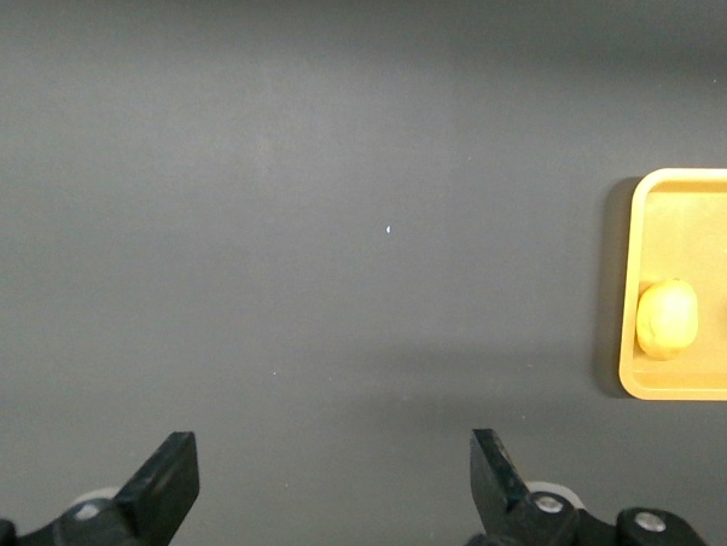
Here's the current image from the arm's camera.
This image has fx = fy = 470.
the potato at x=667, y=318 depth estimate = 50.9cm.
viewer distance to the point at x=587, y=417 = 57.3cm.
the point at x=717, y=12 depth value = 52.3cm.
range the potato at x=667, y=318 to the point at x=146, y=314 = 59.8cm.
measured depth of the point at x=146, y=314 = 56.1cm.
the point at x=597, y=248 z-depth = 55.1cm.
